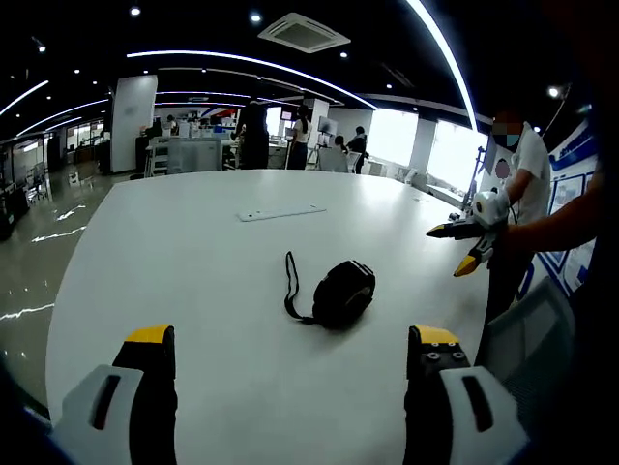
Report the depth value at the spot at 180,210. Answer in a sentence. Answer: I'd estimate 0.497 meters.
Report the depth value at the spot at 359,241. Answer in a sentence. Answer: I'd estimate 0.513 meters.
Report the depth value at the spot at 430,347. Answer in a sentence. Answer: I'd estimate 0.075 meters.
